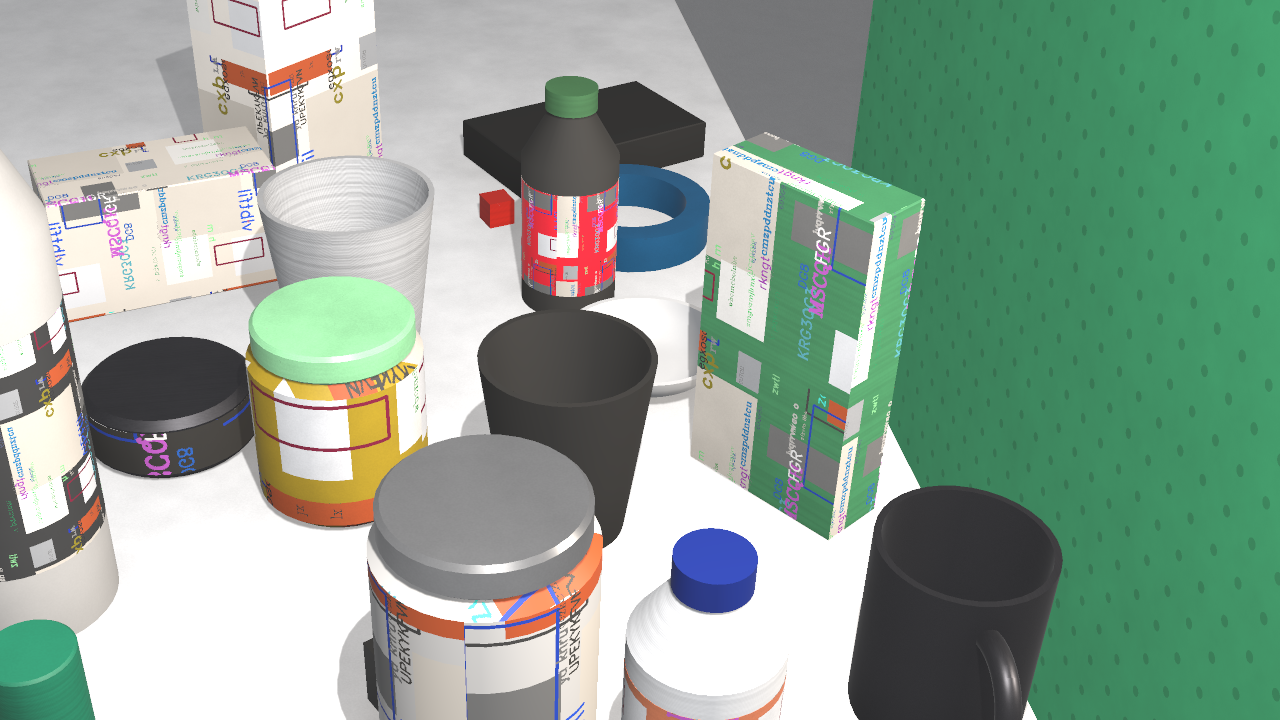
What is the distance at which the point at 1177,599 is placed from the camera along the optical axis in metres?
1.128

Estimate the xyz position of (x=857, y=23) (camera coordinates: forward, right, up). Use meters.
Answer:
(3.919, 0.584, 0.903)

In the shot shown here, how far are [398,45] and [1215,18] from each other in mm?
642

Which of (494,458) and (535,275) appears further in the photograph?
(535,275)

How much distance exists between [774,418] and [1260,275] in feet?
1.544

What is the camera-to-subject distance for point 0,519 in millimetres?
587

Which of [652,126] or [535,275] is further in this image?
[652,126]

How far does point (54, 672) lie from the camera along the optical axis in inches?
19.60

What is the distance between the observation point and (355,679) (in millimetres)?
620

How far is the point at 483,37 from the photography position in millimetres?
1253

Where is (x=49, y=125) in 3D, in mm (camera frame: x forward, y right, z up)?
(1068, -432, 172)

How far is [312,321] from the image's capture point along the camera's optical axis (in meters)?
0.673

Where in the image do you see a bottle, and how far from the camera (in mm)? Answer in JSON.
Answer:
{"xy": [706, 638], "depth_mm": 505}

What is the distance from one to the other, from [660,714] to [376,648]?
4.05 inches

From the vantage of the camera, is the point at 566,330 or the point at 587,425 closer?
the point at 587,425

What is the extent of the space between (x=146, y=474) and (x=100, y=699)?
0.146 meters

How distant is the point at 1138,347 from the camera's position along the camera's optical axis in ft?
3.838

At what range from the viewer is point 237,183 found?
2.786ft

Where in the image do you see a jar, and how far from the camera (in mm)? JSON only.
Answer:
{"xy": [334, 395], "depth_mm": 656}
